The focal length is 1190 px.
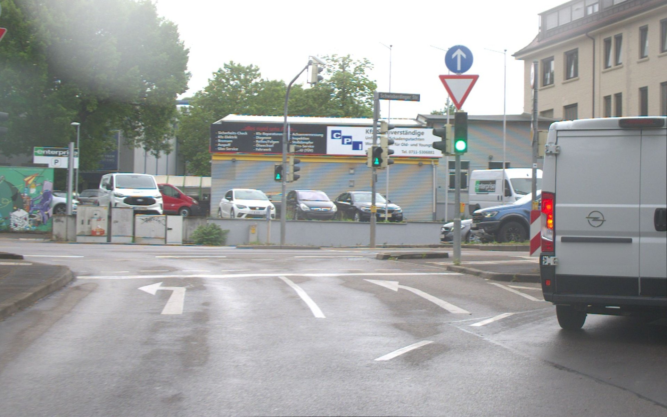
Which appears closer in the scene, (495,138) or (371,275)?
(371,275)

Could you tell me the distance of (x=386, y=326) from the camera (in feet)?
41.6

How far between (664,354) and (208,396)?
4829mm

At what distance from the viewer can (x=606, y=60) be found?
6556 centimetres

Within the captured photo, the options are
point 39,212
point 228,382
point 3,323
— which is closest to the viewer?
point 228,382

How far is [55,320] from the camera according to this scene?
12123 millimetres

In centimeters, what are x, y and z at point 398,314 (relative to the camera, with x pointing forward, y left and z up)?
(1374, -77, -127)

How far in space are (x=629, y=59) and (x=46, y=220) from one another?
32493 millimetres

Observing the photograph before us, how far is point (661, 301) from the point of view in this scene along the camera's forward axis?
11115mm

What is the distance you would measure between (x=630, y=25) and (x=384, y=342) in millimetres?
55570

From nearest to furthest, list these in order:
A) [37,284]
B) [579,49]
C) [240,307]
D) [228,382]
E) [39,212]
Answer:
[228,382], [240,307], [37,284], [39,212], [579,49]

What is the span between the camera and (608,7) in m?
66.1

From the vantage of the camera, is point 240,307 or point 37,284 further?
point 37,284

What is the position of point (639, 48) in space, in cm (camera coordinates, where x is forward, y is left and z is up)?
(6223, -1609, 808)

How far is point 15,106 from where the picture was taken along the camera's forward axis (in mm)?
79342

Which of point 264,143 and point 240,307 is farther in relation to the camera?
point 264,143

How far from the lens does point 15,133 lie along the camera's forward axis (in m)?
79.1

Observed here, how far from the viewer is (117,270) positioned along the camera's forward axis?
66.5ft

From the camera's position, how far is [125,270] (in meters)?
20.3

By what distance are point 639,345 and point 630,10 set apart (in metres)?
55.4

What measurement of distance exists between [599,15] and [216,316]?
57.6 meters

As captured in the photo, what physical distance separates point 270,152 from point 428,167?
8.61m

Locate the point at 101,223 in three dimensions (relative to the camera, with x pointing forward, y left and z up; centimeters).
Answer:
(4425, 852, -71)
